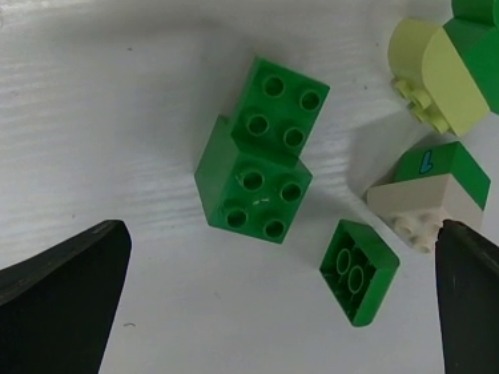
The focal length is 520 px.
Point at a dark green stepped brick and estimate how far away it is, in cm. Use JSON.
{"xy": [359, 265], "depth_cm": 24.7}
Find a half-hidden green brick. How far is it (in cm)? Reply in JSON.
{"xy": [451, 159], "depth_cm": 23.7}
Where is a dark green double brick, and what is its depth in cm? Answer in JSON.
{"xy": [253, 180], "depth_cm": 19.3}
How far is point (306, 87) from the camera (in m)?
0.204
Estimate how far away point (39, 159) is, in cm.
21.6
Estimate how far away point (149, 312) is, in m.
0.259
